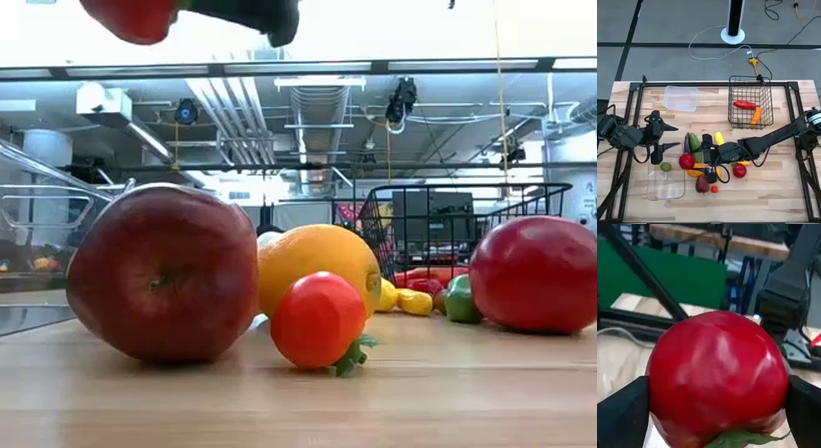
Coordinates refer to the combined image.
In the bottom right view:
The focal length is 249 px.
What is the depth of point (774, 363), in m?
0.097
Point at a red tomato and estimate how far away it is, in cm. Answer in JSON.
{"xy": [717, 379], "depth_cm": 8.9}
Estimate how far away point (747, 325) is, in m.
0.105
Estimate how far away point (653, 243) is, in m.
1.497
